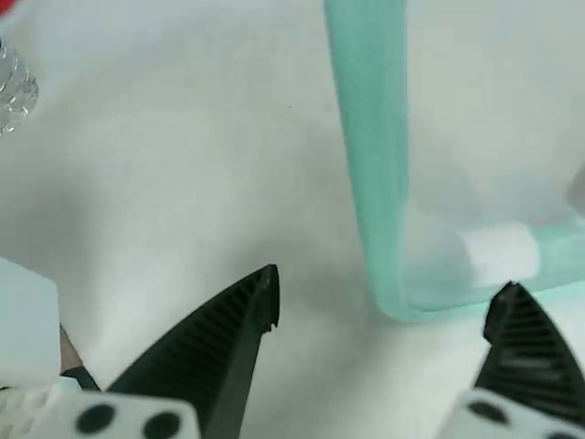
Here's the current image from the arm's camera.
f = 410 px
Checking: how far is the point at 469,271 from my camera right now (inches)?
6.7 inches.
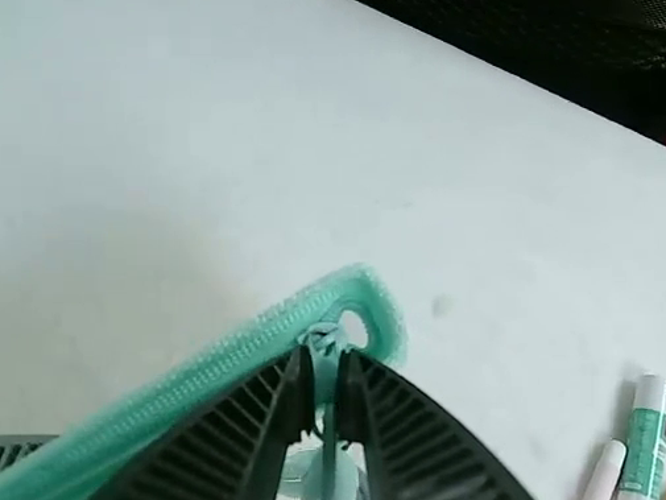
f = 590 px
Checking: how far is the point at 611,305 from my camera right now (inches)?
13.5 inches.
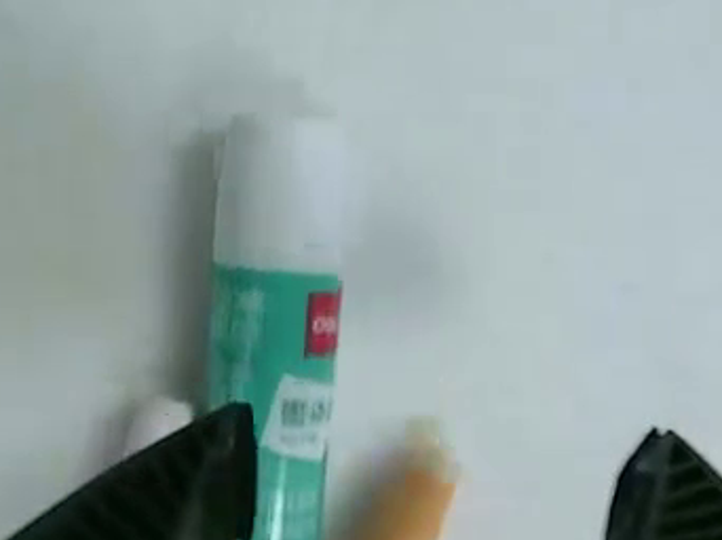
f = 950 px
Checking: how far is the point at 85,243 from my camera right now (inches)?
6.0 inches.
